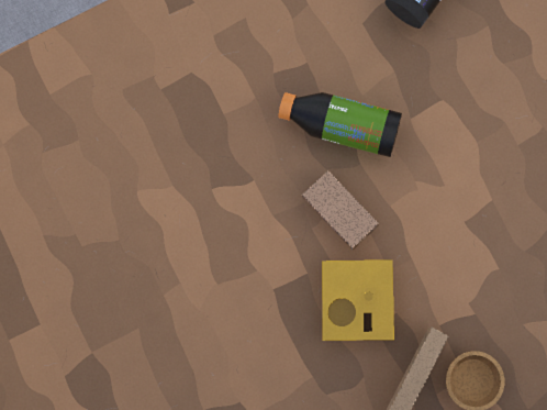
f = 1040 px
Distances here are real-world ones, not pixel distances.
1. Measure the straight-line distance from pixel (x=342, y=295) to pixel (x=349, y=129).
approximately 18.5 cm
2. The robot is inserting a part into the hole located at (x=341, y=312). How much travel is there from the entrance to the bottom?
approximately 1.6 cm
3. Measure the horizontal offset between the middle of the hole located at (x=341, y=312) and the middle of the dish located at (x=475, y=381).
approximately 16.4 cm
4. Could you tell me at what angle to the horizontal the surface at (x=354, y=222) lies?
approximately 0 degrees
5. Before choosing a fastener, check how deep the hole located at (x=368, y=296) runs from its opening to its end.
approximately 0.4 cm
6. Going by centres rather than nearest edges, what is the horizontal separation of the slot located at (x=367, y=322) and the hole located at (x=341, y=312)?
approximately 3.1 cm
